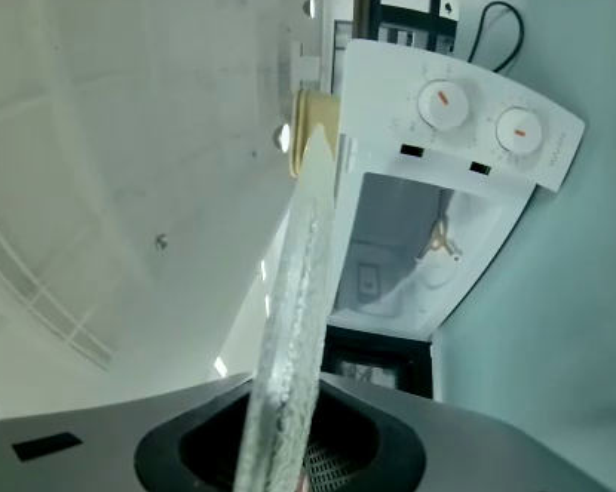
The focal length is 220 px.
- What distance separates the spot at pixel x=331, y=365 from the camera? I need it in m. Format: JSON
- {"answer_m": 0.370}
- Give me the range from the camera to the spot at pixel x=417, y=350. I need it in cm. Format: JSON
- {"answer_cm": 38.8}
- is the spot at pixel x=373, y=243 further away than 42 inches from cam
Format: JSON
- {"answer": false}
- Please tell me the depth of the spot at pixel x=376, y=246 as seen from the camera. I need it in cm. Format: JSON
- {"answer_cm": 59.7}
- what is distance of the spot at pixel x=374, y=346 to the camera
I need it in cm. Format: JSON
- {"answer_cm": 39.4}
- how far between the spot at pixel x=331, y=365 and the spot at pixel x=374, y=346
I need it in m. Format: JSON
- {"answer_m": 0.091}
